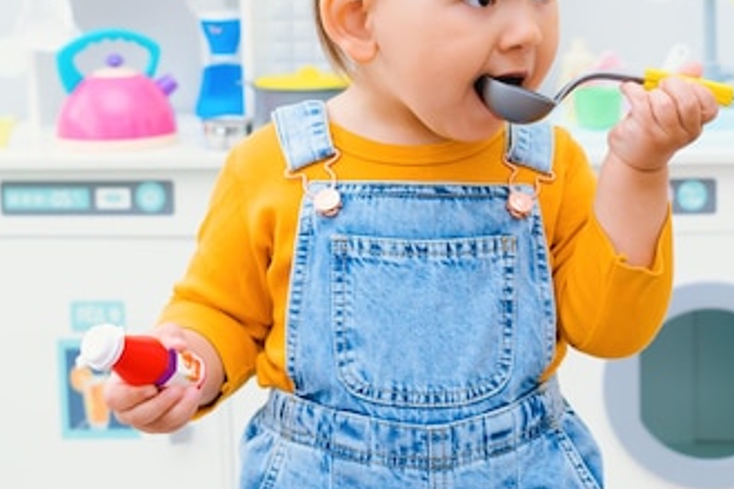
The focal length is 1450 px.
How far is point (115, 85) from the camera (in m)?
1.902
